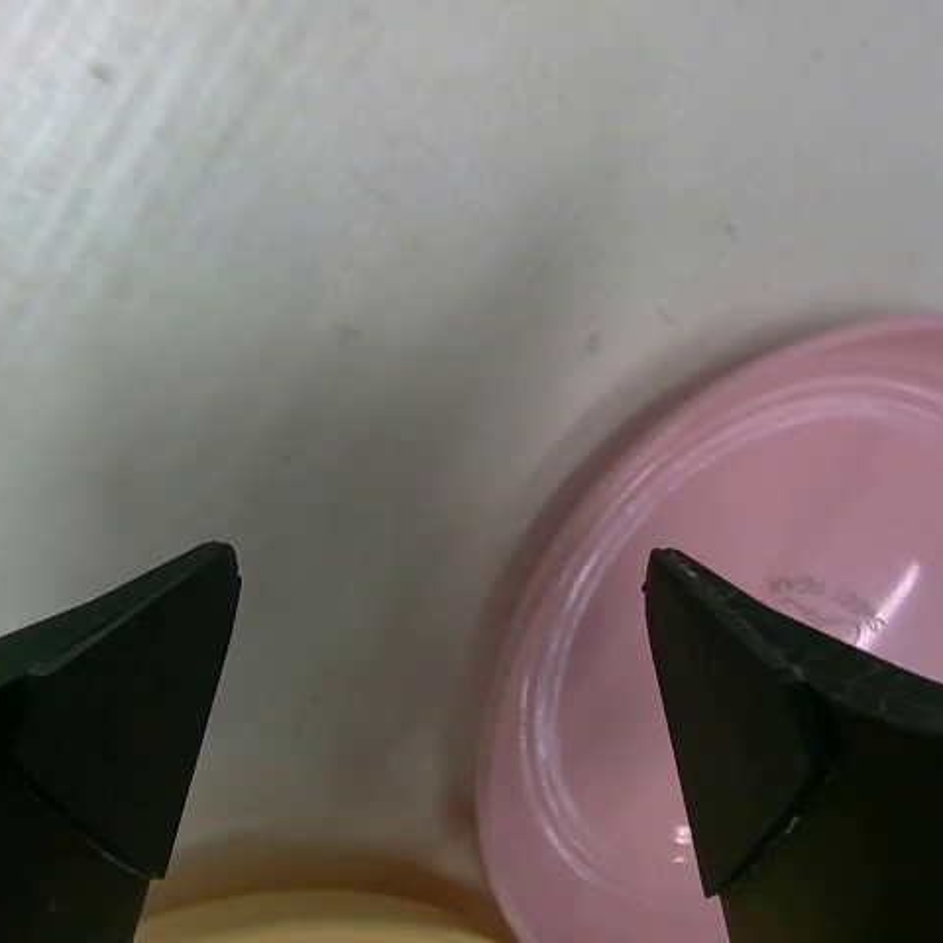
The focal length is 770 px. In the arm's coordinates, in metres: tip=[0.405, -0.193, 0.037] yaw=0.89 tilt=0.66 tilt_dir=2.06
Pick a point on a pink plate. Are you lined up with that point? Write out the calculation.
Pink plate: at (832, 590)
Going straight down, the gripper lands at: (411, 527)
Error right in the picture ≈ 0.115 m
Error up in the picture ≈ -0.029 m
Picture right, in the arm's axes = (cos(yaw), sin(yaw)) = (cos(0.89), sin(0.89)) = (0.629, 0.777)
Picture up, in the arm's axes = (-sin(yaw), cos(yaw)) = (-0.777, 0.629)
Move = error right × picture right + error up × picture up = 0.115 × (0.629, 0.777) + (-0.029) × (-0.777, 0.629) = (0.095, 0.071) m
New position = tip + move = (0.405, -0.193) + (0.095, 0.071) = (0.500, -0.122) m
Distance to move = √(0.095² + 0.071²) = 0.119 m
Lined up (within 0.02 m)? 0.119 ≥ 0.02, so no
